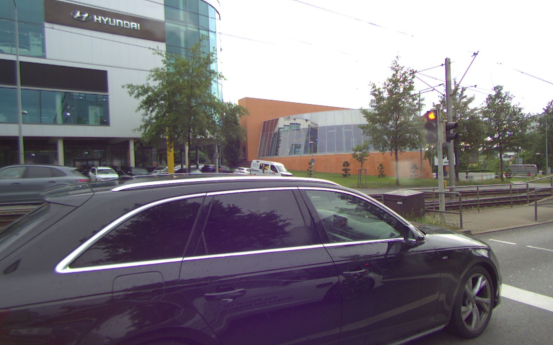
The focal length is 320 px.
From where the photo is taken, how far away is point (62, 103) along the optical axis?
29.0 metres

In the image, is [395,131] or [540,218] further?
[395,131]

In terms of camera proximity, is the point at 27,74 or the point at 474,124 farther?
the point at 474,124

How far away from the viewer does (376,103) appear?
1409 inches

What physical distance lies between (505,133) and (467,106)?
34.0 ft

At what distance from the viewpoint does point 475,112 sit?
43729mm

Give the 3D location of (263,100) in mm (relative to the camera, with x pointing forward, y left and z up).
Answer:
(65416, 2738, 14042)

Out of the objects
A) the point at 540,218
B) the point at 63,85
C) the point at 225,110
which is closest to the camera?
the point at 540,218

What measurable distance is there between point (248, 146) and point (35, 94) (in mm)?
38544

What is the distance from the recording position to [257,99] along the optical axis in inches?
2536

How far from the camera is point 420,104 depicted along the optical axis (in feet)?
127

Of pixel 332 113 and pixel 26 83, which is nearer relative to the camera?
pixel 26 83

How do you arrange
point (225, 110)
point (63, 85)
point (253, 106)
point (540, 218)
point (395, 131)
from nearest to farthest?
point (540, 218)
point (225, 110)
point (63, 85)
point (395, 131)
point (253, 106)

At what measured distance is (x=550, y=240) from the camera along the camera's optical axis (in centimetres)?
693

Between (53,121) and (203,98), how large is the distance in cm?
1524

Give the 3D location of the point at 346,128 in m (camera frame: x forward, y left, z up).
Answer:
(65.87, -14.32, 8.68)

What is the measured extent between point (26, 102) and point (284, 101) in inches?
1892

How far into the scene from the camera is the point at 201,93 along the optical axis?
23.2 m

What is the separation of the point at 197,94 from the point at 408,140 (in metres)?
22.9

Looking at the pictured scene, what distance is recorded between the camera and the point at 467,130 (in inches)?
1634

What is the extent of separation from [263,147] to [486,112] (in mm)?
38467

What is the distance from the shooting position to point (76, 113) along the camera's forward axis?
29.6m

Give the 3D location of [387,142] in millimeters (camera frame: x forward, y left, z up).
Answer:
(38871, -13378, 3440)
